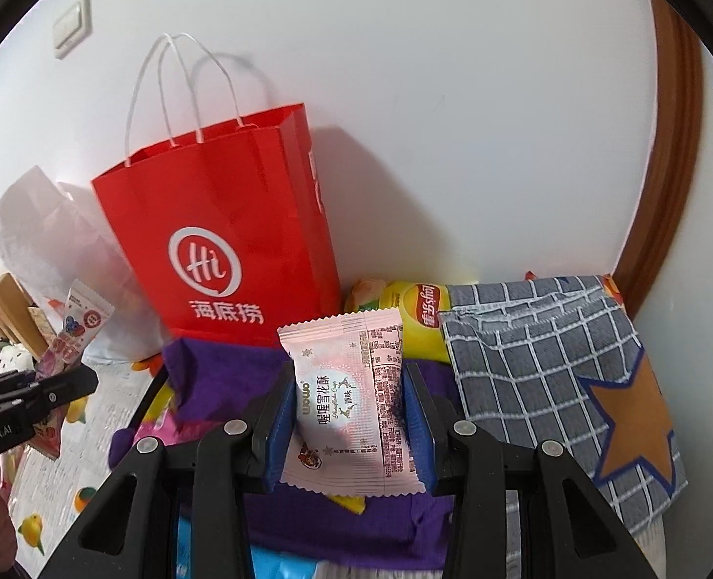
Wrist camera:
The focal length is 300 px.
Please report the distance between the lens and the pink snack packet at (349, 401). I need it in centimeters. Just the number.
10.2
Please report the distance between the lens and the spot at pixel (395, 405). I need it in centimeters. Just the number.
10.2
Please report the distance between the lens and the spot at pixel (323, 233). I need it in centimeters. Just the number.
30.7
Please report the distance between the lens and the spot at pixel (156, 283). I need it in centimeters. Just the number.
29.1
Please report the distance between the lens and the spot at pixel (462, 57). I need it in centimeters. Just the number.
21.8
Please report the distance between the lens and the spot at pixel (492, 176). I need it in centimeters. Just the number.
30.2
